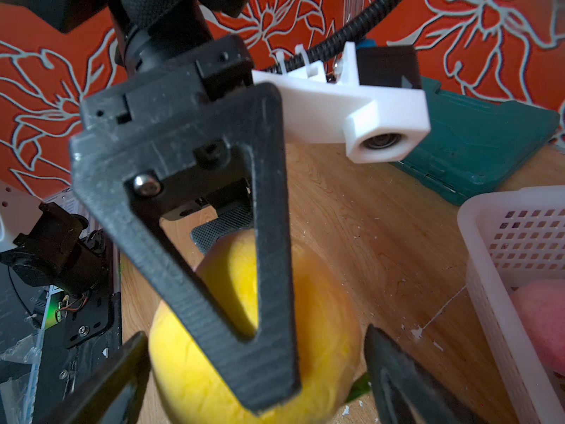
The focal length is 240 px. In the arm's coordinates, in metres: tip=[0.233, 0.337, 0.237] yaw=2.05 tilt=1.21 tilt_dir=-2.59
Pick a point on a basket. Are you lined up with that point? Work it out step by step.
Basket: pixel (532, 233)
Going straight down, the gripper lands at: (259, 342)
Error right in the image: about 0.259 m
Error up in the image: about 0.121 m
Image right, in the arm's axes = (cos(yaw), sin(yaw)) = (cos(2.05), sin(2.05)) = (-0.461, 0.887)
Image up, in the arm's axes = (-sin(yaw), cos(yaw)) = (-0.887, -0.461)
Move = error right * image right + error up * image up = 0.259 * (-0.461, 0.887) + 0.121 * (-0.887, -0.461) = (-0.227, 0.174) m
Target = tip + move = (0.233, 0.337) + (-0.227, 0.174) = (0.006, 0.511) m
Length of the move = sqrt((-0.227)^2 + 0.174^2) = 0.286 m
Lined up (within 0.02 m)? 0.286 >= 0.02, so no
